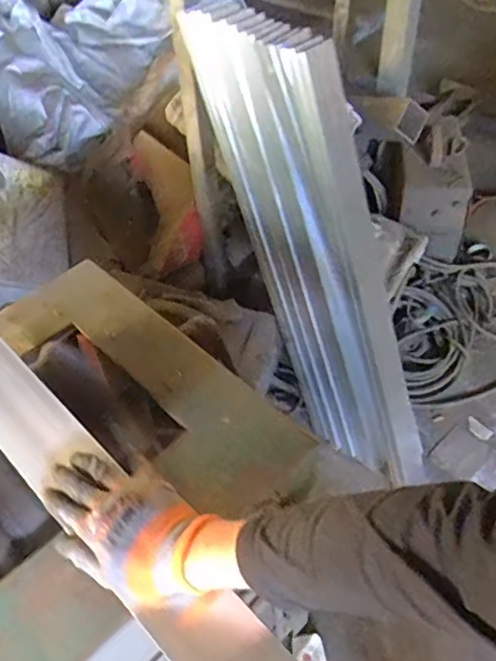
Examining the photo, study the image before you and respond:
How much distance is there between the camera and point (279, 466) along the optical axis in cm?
76.8

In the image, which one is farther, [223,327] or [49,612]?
[223,327]

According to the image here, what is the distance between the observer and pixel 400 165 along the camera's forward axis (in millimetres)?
2050

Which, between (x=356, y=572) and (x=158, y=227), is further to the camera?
(x=158, y=227)

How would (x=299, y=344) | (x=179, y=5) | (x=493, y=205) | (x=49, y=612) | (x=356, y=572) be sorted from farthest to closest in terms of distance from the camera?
(x=493, y=205), (x=299, y=344), (x=179, y=5), (x=49, y=612), (x=356, y=572)

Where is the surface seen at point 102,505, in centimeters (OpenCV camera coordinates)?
(-13.9, 16.7, 56.1)

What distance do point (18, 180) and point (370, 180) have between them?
1110mm

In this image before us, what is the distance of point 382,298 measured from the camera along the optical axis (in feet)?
4.371

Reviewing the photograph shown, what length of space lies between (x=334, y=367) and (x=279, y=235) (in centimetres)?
37.2

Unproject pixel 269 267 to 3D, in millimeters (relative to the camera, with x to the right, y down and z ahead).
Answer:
(50, -147, 1409)

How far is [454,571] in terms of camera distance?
354 mm

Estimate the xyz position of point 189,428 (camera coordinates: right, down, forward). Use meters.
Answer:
(-0.076, 0.128, 0.771)

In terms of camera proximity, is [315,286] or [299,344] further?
[299,344]

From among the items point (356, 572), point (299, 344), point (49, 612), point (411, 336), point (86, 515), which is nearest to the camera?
point (356, 572)

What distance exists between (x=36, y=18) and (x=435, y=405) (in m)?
1.971

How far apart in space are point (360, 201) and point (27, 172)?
3.425 ft

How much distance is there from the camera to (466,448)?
1.592 m

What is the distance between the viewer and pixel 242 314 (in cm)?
153.4

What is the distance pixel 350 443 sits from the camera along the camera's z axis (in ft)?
5.233

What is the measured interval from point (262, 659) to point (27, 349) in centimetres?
56.6

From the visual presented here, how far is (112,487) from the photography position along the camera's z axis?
0.588 m

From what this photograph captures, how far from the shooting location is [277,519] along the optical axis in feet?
1.528

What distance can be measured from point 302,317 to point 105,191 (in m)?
0.759
